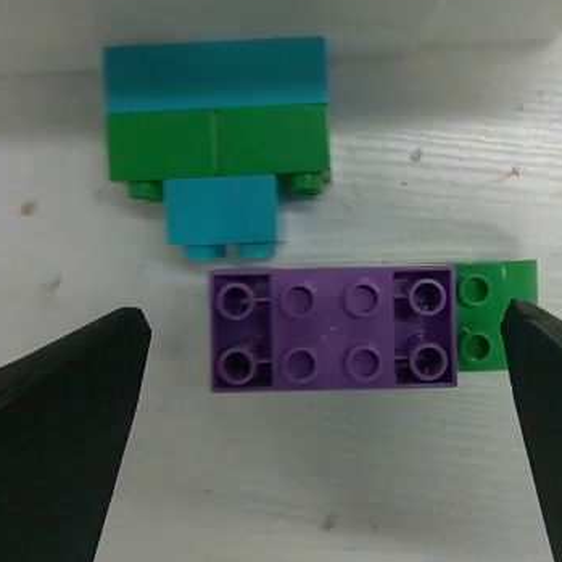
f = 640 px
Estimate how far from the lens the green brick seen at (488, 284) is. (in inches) 7.1 inches.
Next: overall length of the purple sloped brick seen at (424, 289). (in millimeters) 31 millimeters.
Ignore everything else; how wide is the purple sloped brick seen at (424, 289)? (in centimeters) 1.6 centimeters.
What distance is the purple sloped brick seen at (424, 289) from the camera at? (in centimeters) 17.3 centimeters.
